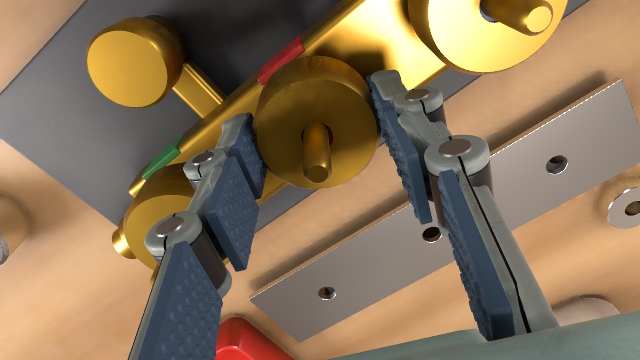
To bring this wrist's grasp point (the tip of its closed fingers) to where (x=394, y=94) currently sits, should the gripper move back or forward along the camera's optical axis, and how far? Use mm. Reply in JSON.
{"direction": "back", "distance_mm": 18}

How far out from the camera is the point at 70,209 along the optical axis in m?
0.266

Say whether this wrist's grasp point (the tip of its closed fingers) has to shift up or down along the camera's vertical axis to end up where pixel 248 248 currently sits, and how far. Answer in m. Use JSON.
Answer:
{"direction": "down", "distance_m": 0.038}

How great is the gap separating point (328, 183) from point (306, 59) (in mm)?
52

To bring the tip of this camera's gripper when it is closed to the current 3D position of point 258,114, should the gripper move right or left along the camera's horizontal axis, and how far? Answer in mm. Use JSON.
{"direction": "left", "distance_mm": 23}

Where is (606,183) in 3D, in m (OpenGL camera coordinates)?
(0.178, -0.002, -0.268)

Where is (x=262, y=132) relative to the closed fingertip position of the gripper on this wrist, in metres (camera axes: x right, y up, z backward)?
(-0.021, 0.003, -0.001)

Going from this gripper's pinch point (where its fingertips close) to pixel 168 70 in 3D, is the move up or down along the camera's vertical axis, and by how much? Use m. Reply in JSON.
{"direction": "up", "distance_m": 0.029}

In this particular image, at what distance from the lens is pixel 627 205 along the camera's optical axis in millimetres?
262

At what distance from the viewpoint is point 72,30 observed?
0.206 metres

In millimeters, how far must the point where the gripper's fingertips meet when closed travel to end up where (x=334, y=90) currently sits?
21

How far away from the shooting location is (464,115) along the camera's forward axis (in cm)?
24.2

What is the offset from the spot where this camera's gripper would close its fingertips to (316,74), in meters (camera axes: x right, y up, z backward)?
(0.000, 0.024, 0.009)

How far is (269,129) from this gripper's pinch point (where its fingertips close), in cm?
1.9

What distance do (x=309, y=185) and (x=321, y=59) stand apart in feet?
0.172

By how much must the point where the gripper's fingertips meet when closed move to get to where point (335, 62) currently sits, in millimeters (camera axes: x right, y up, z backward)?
(8, 33, -8)

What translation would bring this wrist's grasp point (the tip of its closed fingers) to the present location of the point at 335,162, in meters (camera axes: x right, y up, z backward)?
(0.008, -0.008, -0.008)

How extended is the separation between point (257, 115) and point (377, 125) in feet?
0.156

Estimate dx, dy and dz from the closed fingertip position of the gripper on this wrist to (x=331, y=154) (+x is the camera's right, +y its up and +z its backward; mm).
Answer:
(6, -5, -6)

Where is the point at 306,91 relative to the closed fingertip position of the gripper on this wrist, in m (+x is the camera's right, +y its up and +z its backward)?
(-0.004, 0.018, 0.007)
